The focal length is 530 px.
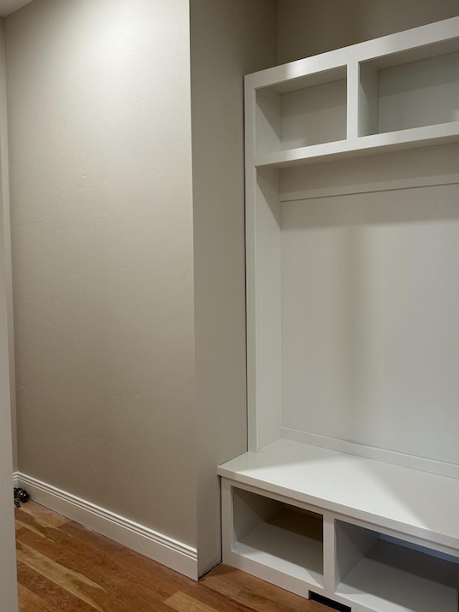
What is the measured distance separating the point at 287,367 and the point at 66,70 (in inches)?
70.6

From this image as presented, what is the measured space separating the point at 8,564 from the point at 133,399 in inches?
53.3

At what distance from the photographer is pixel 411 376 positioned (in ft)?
7.25

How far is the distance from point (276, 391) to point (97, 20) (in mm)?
1901

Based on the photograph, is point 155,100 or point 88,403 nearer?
point 155,100

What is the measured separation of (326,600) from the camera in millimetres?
2039

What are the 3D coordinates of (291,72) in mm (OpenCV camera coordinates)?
(263, -983, 2218)

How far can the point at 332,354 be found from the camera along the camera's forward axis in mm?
2445

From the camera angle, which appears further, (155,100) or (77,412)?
(77,412)

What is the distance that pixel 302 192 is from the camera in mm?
2468

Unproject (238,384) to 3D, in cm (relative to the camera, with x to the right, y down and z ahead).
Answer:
(4, 35, 240)

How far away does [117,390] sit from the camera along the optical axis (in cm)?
249

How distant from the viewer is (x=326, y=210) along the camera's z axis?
2.41 m

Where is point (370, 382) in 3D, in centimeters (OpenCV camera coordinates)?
(62, 34, 234)

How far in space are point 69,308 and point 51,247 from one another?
1.11 ft

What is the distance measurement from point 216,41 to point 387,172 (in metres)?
0.89

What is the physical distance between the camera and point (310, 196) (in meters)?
2.44

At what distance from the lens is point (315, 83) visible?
7.67 feet

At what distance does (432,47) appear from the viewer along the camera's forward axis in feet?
6.25

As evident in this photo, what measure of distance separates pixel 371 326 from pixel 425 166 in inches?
27.6
